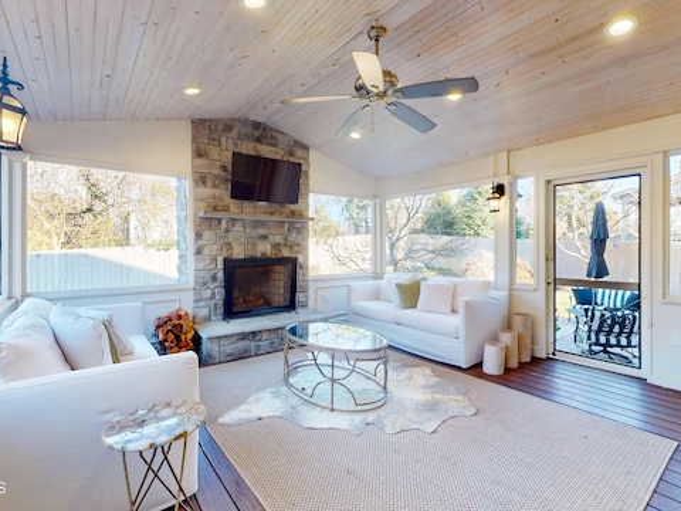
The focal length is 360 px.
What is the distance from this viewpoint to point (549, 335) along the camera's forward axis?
4.18 metres

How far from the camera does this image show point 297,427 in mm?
2635

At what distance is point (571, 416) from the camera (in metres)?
2.76

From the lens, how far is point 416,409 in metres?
2.90

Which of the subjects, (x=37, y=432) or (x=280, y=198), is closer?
(x=37, y=432)

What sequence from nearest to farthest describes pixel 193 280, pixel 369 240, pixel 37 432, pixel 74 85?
pixel 37 432 → pixel 74 85 → pixel 193 280 → pixel 369 240

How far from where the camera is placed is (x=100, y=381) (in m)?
1.73

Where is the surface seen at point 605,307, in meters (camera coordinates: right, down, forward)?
(2.93, 0.57, 3.89)

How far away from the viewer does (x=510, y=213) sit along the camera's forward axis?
14.6 feet

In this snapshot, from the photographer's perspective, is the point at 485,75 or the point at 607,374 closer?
the point at 485,75

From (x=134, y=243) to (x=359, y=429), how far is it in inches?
129

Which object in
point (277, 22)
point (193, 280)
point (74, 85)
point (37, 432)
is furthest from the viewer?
point (193, 280)

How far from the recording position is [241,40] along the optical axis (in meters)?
2.60

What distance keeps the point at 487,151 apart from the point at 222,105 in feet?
10.6

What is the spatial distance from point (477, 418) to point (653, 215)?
264 centimetres

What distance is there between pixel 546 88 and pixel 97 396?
154 inches

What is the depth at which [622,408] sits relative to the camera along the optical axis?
2.90 meters

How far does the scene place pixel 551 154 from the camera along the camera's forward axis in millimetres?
4073

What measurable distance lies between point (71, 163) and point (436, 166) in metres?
4.43

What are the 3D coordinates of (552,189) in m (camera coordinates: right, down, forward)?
(2.53, -0.78, 4.20)

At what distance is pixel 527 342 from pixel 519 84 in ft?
8.97

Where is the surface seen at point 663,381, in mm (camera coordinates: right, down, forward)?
(3048, 1183, 3297)
